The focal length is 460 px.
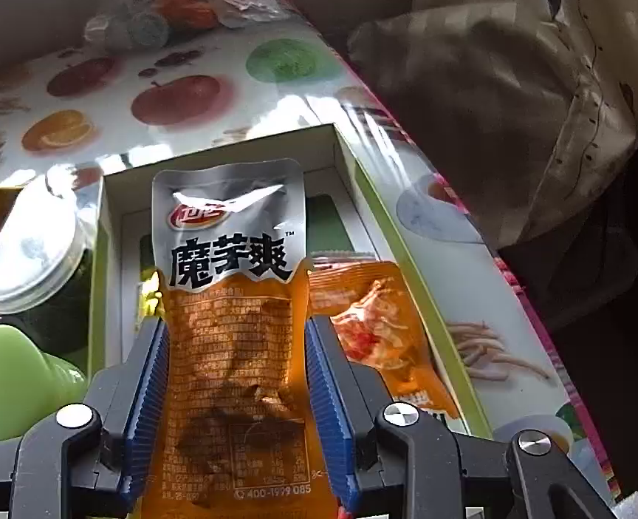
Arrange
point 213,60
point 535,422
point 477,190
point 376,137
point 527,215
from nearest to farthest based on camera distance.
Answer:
point 535,422
point 376,137
point 213,60
point 527,215
point 477,190

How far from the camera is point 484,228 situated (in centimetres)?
54.1

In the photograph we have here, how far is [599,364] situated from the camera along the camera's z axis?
639 mm

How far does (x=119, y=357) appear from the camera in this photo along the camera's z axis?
8.06 inches

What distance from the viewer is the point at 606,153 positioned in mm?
452

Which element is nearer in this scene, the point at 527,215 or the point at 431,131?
the point at 527,215

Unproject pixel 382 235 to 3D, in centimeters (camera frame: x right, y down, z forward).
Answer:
(3.3, -1.2, 23.1)

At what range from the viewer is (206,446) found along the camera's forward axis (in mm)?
109

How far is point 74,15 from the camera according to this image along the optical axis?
47.8 cm

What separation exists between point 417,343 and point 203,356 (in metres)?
0.10

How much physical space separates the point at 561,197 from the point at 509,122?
11.0 cm

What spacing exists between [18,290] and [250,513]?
143 mm

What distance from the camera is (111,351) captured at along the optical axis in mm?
198

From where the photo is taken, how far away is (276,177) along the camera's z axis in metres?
0.15

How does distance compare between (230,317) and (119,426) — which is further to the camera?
(230,317)

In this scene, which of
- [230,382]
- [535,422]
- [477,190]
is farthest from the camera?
[477,190]

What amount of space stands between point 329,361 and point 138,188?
0.20 m

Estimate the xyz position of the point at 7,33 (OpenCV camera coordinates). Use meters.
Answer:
(-0.415, -0.305, 0.455)

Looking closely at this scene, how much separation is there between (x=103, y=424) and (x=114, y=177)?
207 mm

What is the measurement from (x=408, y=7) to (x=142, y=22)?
1.363ft

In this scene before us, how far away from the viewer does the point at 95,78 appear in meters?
0.41

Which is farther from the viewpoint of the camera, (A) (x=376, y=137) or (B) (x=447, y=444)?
(A) (x=376, y=137)

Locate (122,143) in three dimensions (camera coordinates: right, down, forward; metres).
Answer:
(-0.155, -0.091, 0.329)
